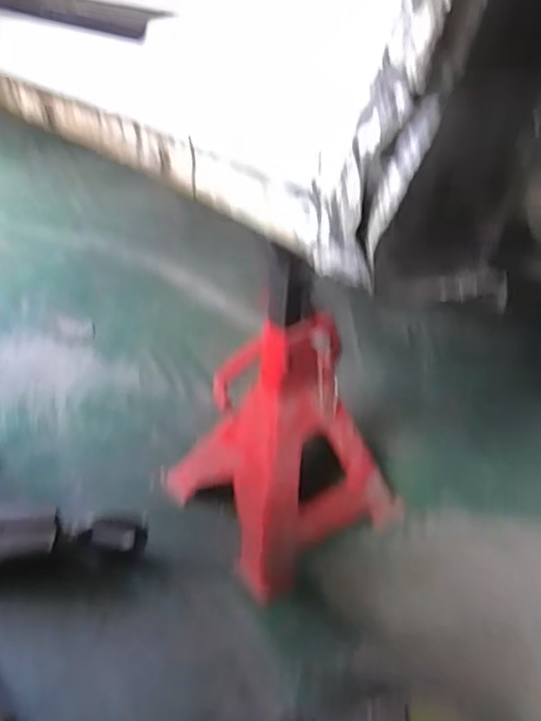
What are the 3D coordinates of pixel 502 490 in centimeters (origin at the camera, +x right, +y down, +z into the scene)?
(27.1, 15.3, 81.0)

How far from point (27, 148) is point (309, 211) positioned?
1.539m

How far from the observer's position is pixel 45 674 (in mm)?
552

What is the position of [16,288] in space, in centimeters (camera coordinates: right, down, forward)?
(-44.7, -12.8, 106.0)

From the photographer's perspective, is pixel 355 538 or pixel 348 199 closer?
pixel 348 199

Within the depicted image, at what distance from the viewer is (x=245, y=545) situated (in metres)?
0.650

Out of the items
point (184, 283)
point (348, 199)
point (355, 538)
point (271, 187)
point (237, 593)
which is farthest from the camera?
point (184, 283)

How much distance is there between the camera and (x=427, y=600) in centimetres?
64.9

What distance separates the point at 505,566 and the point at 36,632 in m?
0.464

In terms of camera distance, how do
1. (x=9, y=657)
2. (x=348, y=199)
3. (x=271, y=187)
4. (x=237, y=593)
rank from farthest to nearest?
(x=237, y=593) → (x=9, y=657) → (x=271, y=187) → (x=348, y=199)

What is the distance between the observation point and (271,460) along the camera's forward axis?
2.122 ft

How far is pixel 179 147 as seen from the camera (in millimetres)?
458

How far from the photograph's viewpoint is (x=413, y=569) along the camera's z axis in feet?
2.214

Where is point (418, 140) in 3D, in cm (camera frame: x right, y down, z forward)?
(5.8, -9.0, 25.9)

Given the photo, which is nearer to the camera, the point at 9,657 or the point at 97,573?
the point at 9,657

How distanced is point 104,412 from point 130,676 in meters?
0.344

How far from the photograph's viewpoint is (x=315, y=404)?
0.633 meters

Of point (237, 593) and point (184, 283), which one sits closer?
point (237, 593)

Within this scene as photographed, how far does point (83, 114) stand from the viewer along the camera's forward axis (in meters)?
0.559

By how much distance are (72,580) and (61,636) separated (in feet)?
0.185

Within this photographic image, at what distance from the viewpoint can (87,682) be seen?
0.552m

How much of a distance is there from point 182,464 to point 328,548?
18.6cm

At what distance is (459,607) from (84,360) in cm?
55.5
